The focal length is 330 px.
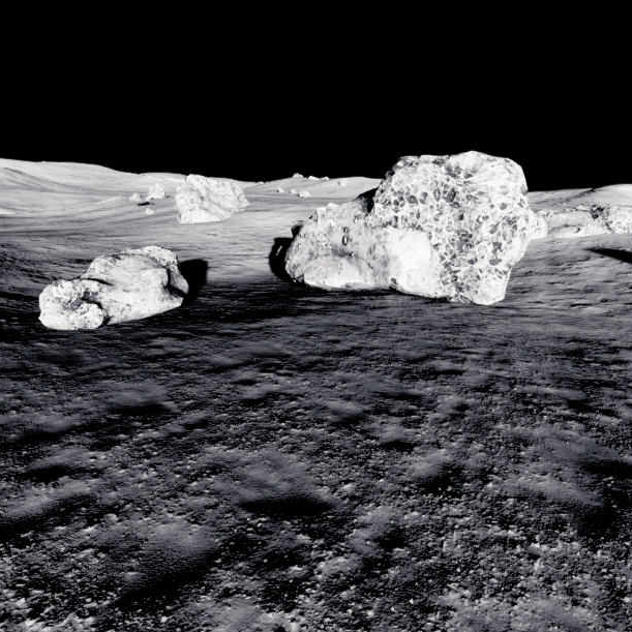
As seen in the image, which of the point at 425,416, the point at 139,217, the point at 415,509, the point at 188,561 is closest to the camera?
the point at 188,561

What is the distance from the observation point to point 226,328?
13.0 metres

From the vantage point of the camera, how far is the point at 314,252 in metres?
20.9

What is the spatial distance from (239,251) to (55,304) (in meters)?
28.7

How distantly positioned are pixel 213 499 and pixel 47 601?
191 centimetres

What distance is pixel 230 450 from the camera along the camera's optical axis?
5.91 metres

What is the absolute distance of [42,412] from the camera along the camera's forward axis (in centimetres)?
682

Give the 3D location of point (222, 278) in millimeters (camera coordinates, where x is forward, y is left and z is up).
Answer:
(28073, 7821, 3158)

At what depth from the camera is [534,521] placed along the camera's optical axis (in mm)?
4679

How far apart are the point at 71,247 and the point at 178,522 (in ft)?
131

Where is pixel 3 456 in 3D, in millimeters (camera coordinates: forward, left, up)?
(5534, 5128, -2309)

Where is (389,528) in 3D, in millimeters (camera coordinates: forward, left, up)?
(4503, -1008, -2895)

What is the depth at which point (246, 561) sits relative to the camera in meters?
3.99

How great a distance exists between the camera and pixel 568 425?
7048mm

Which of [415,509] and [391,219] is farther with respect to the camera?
[391,219]

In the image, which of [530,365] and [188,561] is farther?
[530,365]

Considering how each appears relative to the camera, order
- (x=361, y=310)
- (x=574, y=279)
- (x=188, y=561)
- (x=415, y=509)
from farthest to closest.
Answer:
(x=574, y=279) > (x=361, y=310) > (x=415, y=509) > (x=188, y=561)

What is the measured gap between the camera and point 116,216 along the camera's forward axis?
7953cm

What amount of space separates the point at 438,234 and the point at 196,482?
14.6 meters

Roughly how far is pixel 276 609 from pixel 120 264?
14506mm

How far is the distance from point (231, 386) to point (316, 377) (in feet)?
7.25

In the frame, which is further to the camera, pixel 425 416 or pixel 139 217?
pixel 139 217

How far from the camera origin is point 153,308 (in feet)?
45.4
